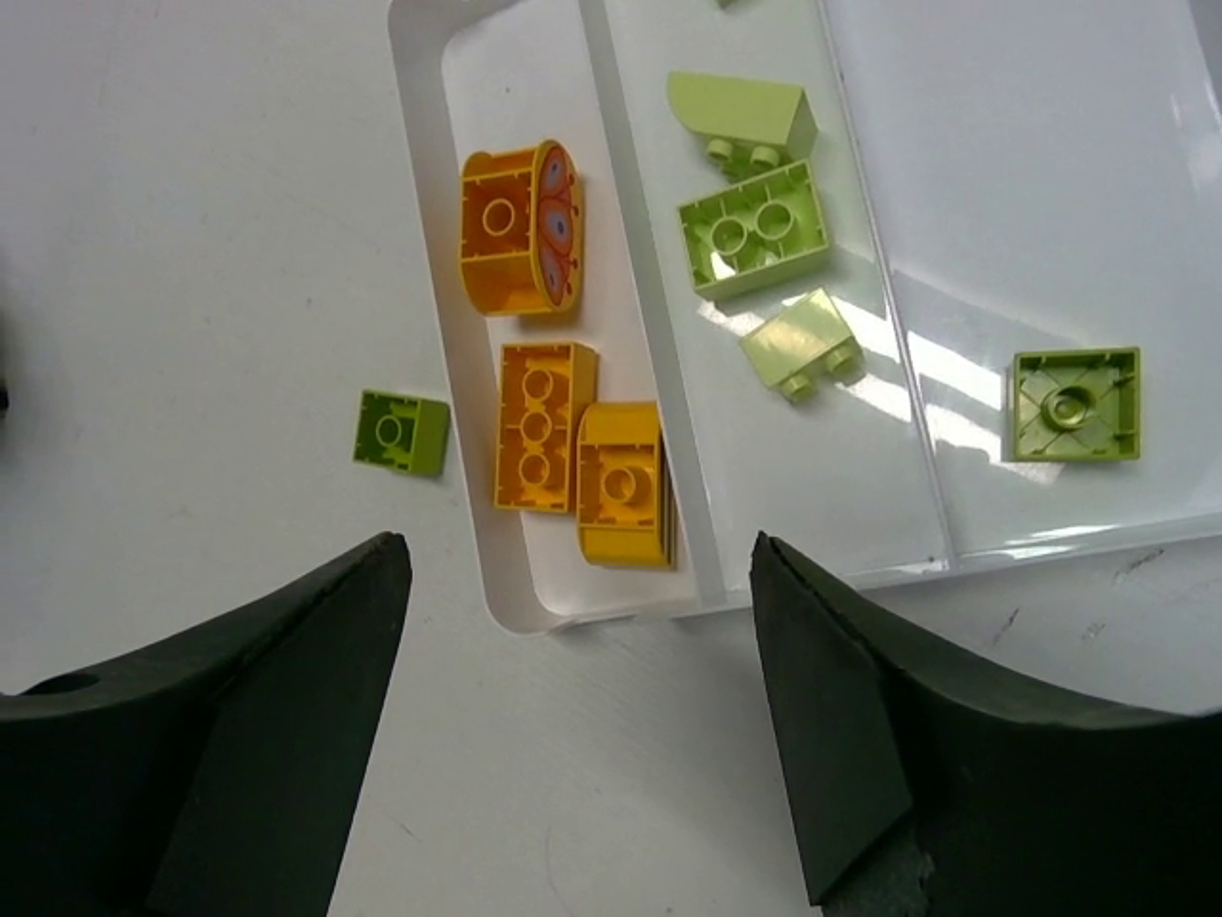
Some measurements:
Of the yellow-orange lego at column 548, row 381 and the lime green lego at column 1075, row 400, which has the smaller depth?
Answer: The lime green lego.
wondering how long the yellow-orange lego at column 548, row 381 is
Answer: ~65 mm.
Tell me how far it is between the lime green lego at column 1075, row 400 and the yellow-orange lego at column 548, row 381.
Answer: ~178 mm.
